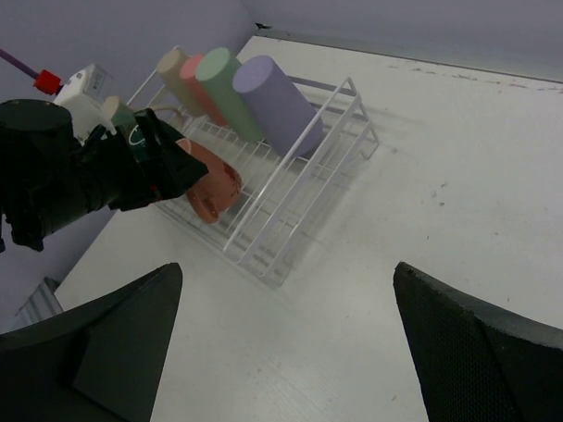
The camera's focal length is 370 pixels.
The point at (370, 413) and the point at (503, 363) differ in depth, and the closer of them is the point at (503, 363).
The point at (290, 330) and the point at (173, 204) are 13.7 inches apart.
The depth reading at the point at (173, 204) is 27.0 inches.
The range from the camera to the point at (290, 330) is 18.3 inches.
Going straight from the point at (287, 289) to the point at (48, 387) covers 17.1 inches.
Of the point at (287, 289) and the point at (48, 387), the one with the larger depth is the point at (287, 289).
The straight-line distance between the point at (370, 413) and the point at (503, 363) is 14.3 inches.
